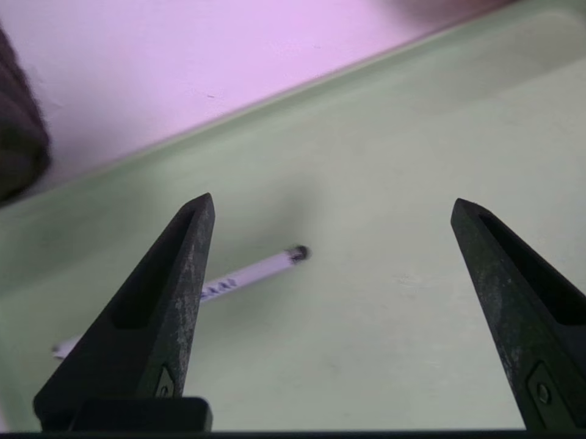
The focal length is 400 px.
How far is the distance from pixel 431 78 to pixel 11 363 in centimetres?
27.7

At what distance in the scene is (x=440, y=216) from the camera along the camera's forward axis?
217 mm

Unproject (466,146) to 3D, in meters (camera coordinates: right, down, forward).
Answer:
(0.098, -0.041, 0.220)

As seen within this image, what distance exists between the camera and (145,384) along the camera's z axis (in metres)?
0.069

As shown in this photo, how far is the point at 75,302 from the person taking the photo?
212 millimetres

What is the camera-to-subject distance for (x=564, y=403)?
7.0cm

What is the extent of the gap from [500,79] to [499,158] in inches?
1.83

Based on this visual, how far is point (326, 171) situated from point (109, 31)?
148 mm

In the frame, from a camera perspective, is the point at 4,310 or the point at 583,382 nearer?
the point at 583,382

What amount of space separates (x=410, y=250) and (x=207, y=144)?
12.6 cm

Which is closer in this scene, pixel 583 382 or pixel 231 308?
pixel 583 382

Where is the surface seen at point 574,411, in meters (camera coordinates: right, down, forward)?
(0.050, 0.034, 0.067)

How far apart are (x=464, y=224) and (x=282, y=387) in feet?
0.458

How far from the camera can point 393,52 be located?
219mm

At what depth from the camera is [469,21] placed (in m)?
0.221

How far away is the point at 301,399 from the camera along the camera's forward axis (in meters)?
0.209

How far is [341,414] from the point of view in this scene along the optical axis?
0.683ft

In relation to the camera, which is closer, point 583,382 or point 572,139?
point 583,382

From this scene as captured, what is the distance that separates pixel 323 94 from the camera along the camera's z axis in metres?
0.221

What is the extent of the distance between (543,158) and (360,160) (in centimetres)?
10.5

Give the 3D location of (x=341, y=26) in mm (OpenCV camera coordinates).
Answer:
(28, -111, 226)
